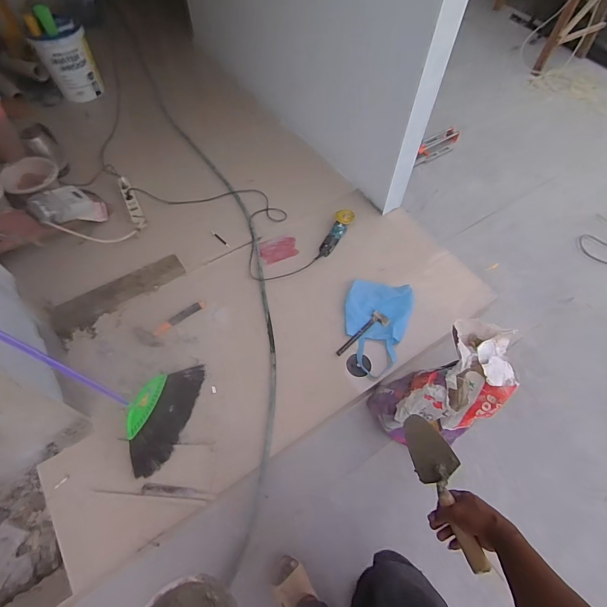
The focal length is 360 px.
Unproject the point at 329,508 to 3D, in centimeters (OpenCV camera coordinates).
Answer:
(8.6, 67.4, 117.8)

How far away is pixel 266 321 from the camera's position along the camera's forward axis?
4.918ft

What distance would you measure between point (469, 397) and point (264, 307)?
0.84 m

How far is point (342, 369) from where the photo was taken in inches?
56.39

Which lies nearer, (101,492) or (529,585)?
(529,585)

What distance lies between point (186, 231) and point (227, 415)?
0.88 m

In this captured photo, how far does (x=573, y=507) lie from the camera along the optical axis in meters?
1.23

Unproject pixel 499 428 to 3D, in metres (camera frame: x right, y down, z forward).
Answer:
(0.761, 0.485, 1.390)

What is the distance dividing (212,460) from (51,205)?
1287mm

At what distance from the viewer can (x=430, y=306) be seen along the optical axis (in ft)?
5.21

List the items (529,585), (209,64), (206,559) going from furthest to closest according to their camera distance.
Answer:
(209,64), (206,559), (529,585)

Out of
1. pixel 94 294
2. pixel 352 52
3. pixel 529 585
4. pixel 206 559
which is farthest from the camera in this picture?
pixel 352 52

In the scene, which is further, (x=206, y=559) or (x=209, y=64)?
(x=209, y=64)

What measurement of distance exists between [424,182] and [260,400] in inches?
62.85

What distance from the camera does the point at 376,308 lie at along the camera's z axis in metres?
1.52

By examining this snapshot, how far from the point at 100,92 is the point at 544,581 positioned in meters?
2.96

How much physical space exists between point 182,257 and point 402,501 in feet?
4.33

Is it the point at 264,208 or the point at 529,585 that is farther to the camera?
the point at 264,208

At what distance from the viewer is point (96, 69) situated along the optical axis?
7.150ft

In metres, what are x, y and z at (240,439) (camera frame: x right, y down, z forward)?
(-0.218, 0.474, 1.246)

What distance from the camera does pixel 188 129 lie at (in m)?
2.23

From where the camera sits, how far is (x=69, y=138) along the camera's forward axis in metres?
1.91

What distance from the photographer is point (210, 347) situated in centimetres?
143.5
